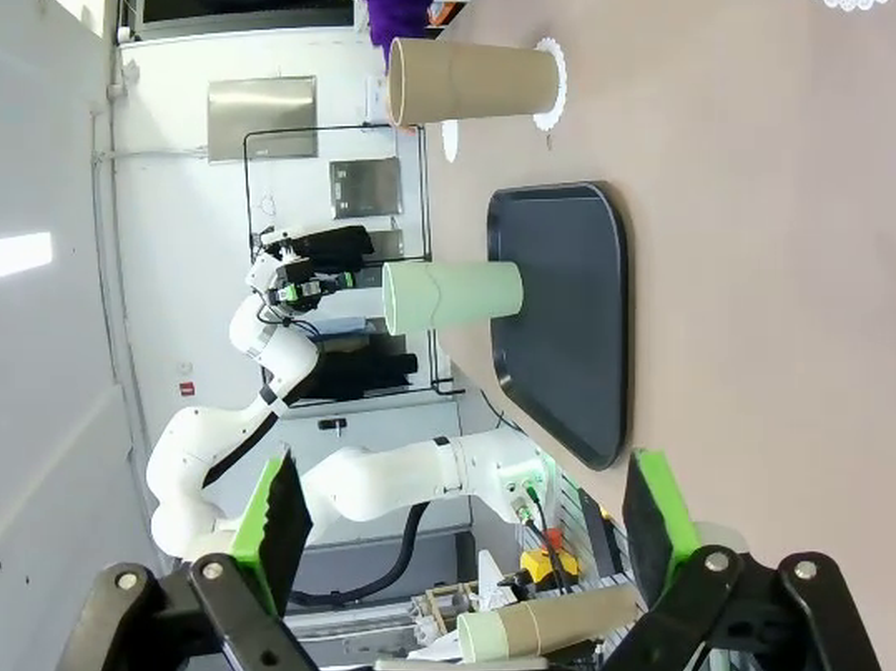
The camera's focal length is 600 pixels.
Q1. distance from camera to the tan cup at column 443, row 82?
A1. 53.3 cm

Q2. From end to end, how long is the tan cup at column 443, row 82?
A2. 16.6 cm

